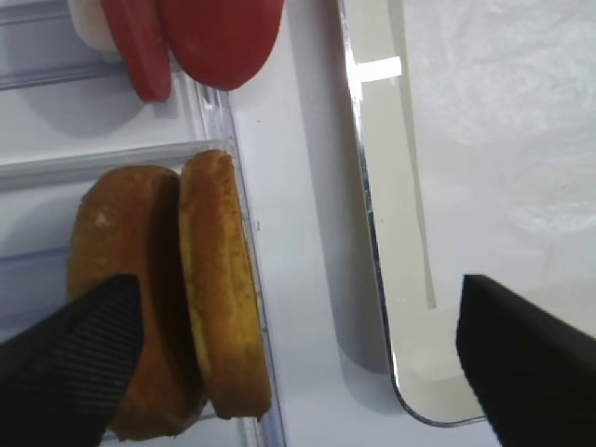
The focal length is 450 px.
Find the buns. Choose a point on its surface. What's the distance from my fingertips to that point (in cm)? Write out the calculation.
Where the fingertips would meet: pixel (303, 307), depth ≈ 12.1 cm
Buns: pixel (219, 298), depth ≈ 11.9 cm
Forward = object depth - fingertip depth = 11.9 - 12.1 = -0.2 cm
Right of the fingertips ≈ -2.2 cm
Down from the fingertips ≈ -0.3 cm
Total distance = √(forward² + right² + down²) = √((-0.2)² + (-2.2)² + (-0.3)²) = 2.2 cm
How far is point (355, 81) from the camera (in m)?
0.21
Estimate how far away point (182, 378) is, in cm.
13.4
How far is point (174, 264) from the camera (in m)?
0.14
